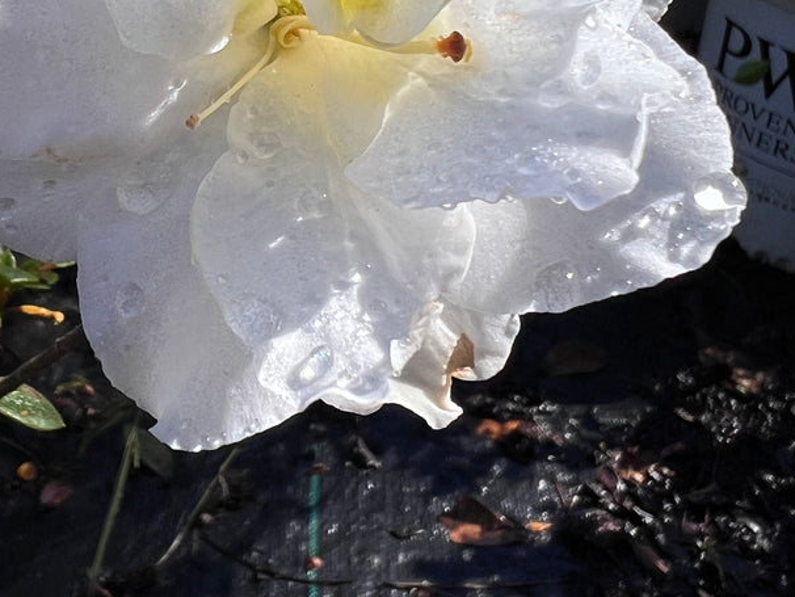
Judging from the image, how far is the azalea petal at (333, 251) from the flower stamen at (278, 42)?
It's about 19 millimeters.
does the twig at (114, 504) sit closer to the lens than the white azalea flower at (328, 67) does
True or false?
false
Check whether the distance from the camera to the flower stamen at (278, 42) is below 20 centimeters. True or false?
true
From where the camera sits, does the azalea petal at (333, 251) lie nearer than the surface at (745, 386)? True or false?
true
